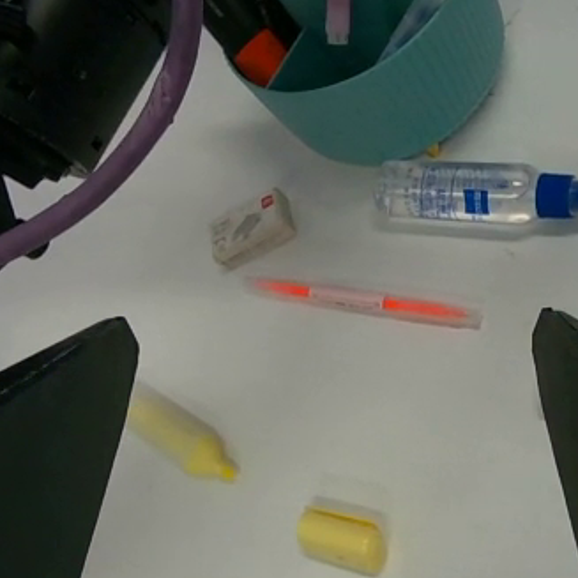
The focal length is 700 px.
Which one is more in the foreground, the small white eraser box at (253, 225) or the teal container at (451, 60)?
The teal container
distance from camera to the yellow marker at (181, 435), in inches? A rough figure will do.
15 inches
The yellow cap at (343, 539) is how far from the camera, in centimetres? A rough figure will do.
32 centimetres
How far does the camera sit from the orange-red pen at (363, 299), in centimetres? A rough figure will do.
39 centimetres
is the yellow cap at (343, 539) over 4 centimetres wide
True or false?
False
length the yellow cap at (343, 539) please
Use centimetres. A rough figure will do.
4 centimetres
